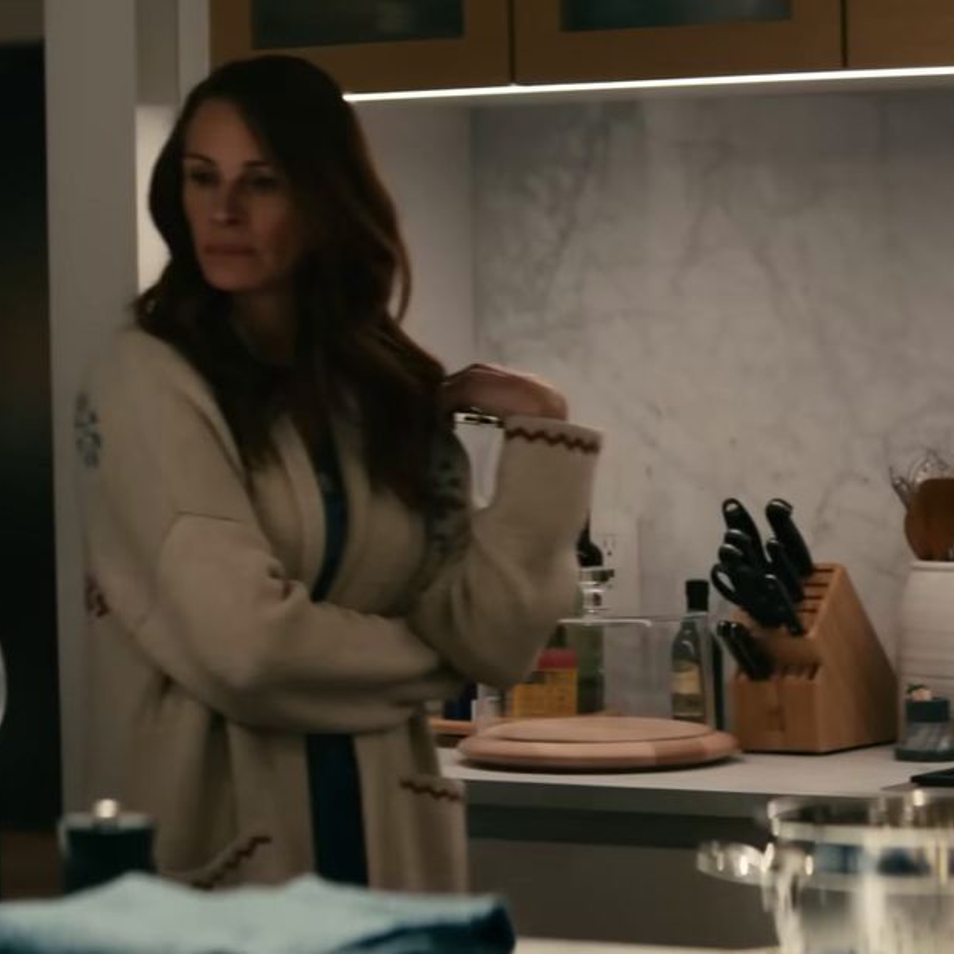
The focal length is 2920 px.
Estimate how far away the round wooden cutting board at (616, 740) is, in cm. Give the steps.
Endpoints: (459, 743), (737, 743)
Physical span ~ 32.9 cm
Apparent span = 737 - 459 = 278 px
Distance from the camera = focal length * physical span / apparent span = 2920 * 32.9 / 278 = 345.6 cm
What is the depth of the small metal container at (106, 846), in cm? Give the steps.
Endpoints: (58, 841), (155, 841)
Physical span ~ 6.0 cm
Apparent span = 155 - 58 = 97 px
Distance from the camera = focal length * physical span / apparent span = 2920 * 6.0 / 97 = 180.6 cm
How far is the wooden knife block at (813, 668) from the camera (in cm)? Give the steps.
Endpoints: (822, 563), (821, 754)
Physical span ~ 23.5 cm
Apparent span = sqrt((822 - 821)**2 + (754 - 563)**2) = 191 px
Distance from the camera = focal length * physical span / apparent span = 2920 * 23.5 / 191 = 359.3 cm
